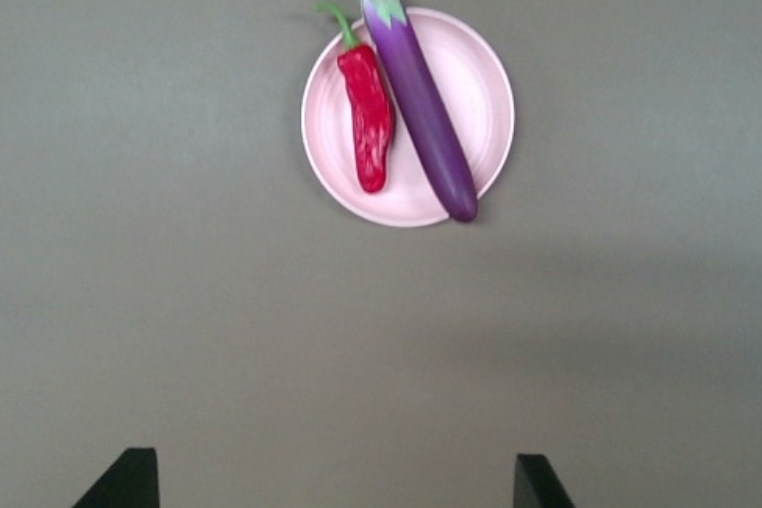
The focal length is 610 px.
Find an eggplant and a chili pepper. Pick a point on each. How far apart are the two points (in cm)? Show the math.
Eggplant: at (389, 25), depth: about 52.0 cm
Chili pepper: at (372, 108), depth: about 55.1 cm
Gap in the image plane: about 6.5 cm
Depth gap = 55.1 - 52.0 = 3.1 cm
Straight-line distance = sqrt(gap in the image plane^2 + depth gap^2) = sqrt(6.5^2 + 3.1^2) = 7.2 cm
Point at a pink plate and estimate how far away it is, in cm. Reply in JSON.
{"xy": [466, 66], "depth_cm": 57.1}
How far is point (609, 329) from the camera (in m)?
0.61
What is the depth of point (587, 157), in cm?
58.9
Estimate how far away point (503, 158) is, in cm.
56.9
